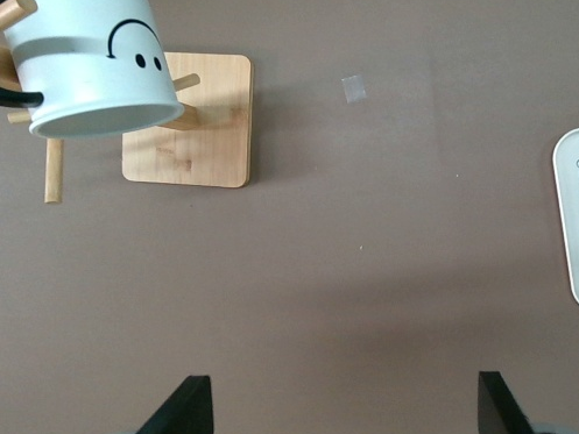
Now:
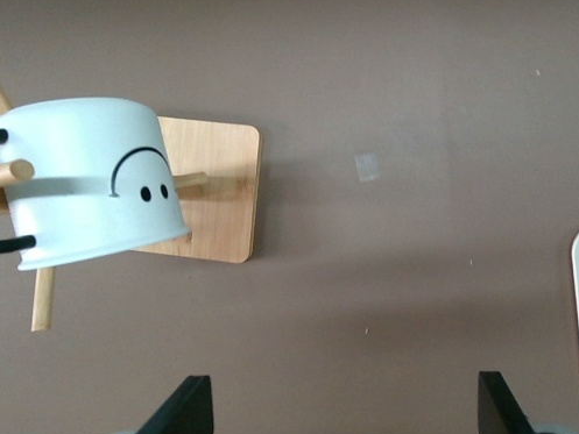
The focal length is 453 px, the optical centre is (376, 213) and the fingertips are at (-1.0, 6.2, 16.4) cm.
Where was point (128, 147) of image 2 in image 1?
[123, 16]
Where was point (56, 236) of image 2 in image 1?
[61, 91]
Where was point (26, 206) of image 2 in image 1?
[33, 65]
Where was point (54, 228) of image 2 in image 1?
[59, 83]
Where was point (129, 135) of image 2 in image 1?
[123, 6]
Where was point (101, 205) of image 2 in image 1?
[100, 64]
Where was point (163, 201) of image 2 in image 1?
[157, 72]
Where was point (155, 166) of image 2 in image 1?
[148, 40]
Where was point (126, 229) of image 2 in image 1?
[123, 88]
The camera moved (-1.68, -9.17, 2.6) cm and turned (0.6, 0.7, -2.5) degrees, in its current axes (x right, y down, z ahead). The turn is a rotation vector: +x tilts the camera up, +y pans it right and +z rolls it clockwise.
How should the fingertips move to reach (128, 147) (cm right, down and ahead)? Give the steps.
In image 1: (123, 16)
Lens distortion: small
Without the rotation = (123, 16) rotated by (-0.6, -0.7, 2.5) degrees = (126, 9)
Parallax in y = 9 - 147 = -138 px
Pixels from centre = 9 - 213 = -204 px
Depth = (focal length * move down - pixels from centre * move ahead) / parallax = (453 * (-9.17) - (-204) * 2.6) / (-138) = (-4154.01 - (-530.4)) / (-138) = -3623.61 / (-138) = 26.3 cm
Right of the camera ≈ -14.6 cm
Down from the camera ≈ -3.9 cm
From the fingertips = (right, down, depth) - fingertips = (-14.6, -3.9, 26.3) - (-1.0, 6.2, 16.4) = (-13.6, -10.1, 9.9) cm
Between the fingers? no
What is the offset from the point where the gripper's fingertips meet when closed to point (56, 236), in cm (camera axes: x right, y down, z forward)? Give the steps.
In image 1: (61, 91)
Lens distortion: small
Without the rotation = (61, 91) rotated by (-0.6, -0.7, 2.5) degrees = (59, 81)
Parallax in y = 81 - 236 = -155 px
Pixels from centre = 81 - 213 = -132 px
Depth = (focal length * move down - pixels from centre * move ahead) / parallax = (453 * (-9.17) - (-132) * 2.6) / (-155) = (-4154.01 - (-343.2)) / (-155) = -3810.81 / (-155) = 24.6 cm
Right of the camera ≈ -17.6 cm
Down from the camera ≈ 1.3 cm
From the fingertips = (right, down, depth) - fingertips = (-17.6, 1.3, 24.6) - (-1.0, 6.2, 16.4) = (-16.6, -4.9, 8.2) cm
Between the fingers? no
